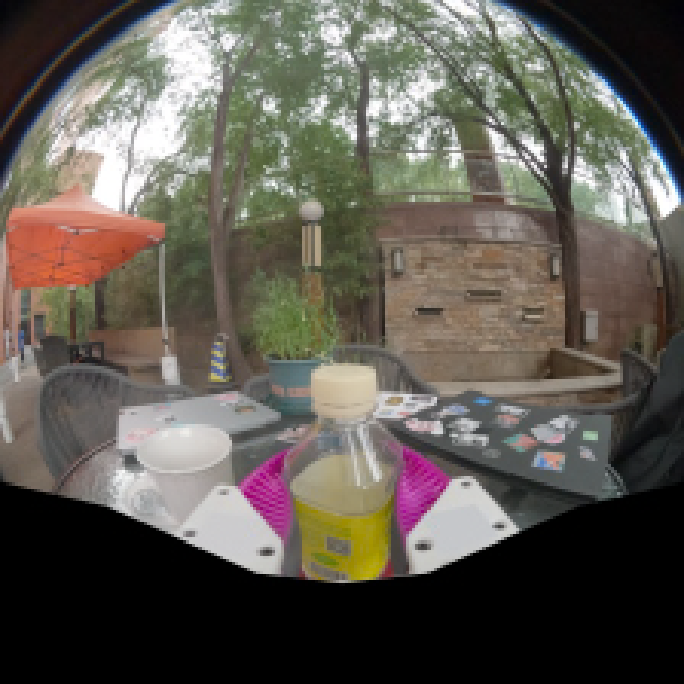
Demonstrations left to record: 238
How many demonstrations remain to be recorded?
There are 238 demonstrations left to record.
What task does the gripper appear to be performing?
The gripper appears to be grasping or handling a bottle at an outdoor table.
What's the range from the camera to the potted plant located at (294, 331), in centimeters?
54.3
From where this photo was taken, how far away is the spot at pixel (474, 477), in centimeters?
27.5
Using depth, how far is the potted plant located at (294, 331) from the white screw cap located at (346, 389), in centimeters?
45.4
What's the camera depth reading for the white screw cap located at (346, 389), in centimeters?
10.3
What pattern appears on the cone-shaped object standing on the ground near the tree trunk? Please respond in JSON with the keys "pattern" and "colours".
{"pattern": "stripes", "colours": ["blue", "yellow"]}
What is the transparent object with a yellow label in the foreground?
It is a plastic bottle.
